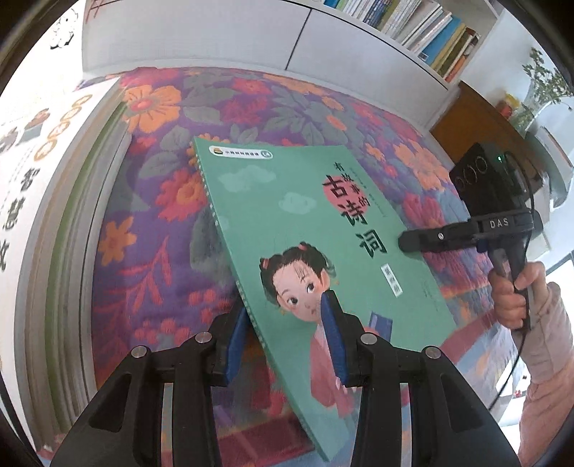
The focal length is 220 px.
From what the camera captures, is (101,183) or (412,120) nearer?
(101,183)

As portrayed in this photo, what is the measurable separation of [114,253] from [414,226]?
269 mm

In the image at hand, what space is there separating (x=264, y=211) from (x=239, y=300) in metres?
0.065

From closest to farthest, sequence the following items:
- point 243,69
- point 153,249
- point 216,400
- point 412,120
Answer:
point 216,400 → point 153,249 → point 243,69 → point 412,120

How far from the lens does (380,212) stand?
19.7 cm

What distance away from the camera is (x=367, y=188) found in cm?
20.9

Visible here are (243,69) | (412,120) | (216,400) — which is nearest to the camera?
(216,400)

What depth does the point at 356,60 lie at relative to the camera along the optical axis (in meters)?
0.378

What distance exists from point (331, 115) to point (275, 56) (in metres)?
0.250

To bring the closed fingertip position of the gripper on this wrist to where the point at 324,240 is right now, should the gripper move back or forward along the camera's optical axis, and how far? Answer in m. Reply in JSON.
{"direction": "forward", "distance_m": 0.023}

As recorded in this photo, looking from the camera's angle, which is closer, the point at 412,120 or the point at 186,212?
the point at 186,212

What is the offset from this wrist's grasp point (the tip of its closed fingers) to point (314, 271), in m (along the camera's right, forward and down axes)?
(0.019, 0.007, -0.015)

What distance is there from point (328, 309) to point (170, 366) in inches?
2.92

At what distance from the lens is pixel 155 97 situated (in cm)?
18.9

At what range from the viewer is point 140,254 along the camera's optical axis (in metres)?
0.109

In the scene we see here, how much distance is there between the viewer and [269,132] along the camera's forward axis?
21.0 centimetres

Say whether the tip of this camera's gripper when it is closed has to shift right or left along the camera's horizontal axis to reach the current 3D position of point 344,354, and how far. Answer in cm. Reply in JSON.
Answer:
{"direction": "right", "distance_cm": 2.3}

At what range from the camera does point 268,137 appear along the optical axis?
204mm

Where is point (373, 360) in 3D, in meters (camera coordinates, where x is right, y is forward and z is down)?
(0.030, 0.063, 0.041)

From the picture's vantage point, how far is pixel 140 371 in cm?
5.2

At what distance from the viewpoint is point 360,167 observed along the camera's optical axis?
22.6cm

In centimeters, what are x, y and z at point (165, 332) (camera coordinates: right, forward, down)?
(-6.2, 9.5, 4.8)

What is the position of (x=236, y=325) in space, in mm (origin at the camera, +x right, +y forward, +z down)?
(-20, 87, 37)

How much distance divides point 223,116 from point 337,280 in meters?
0.196

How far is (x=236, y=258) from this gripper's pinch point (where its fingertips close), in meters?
0.037

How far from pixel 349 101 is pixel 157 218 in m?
0.405

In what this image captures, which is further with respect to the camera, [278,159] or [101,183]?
[278,159]
